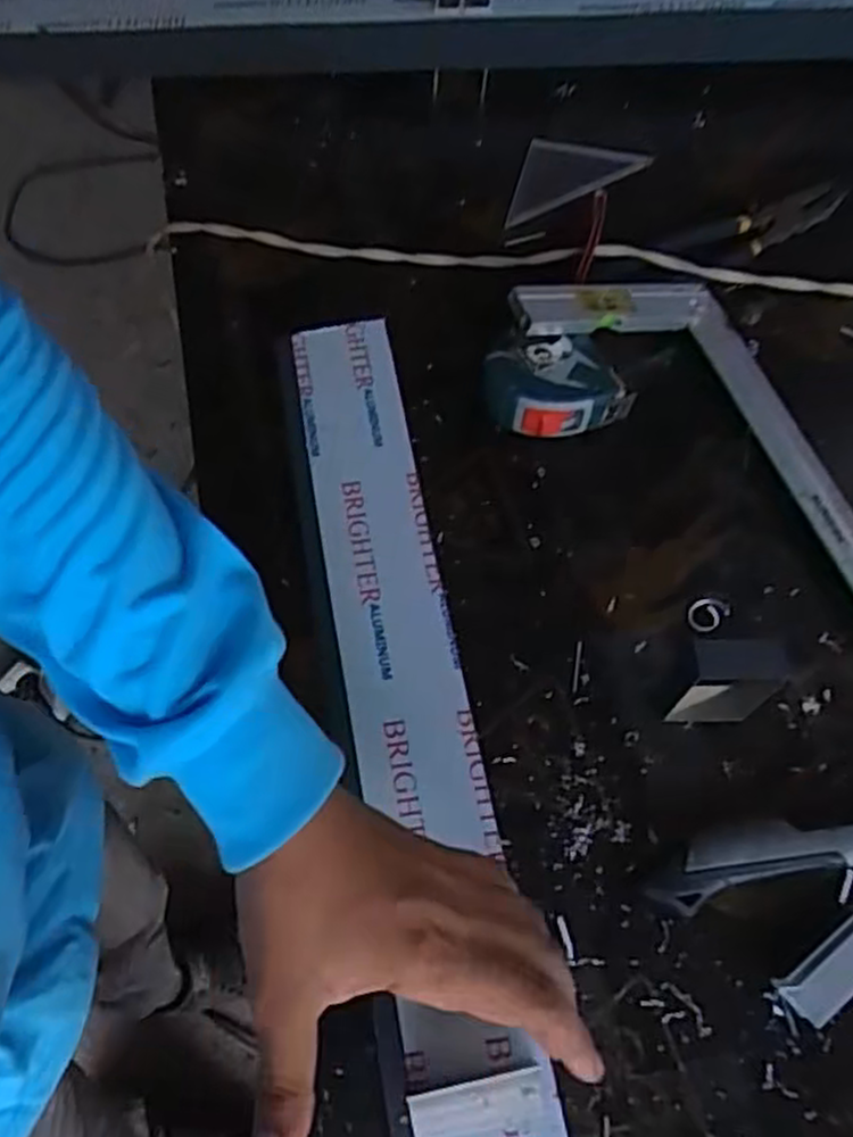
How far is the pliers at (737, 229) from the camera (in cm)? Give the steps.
Edge pixels: (651, 249), (847, 186)
Physical span parallel to the image plane ≈ 15.1 cm
Span in pixels = √((847 − 651)² + (249 − 186)²) = 206 px
Focal length ≈ 850 px
Depth = focal length × physical span ÷ span in pixels = 850 × 15.1 ÷ 206 = 62.3 cm
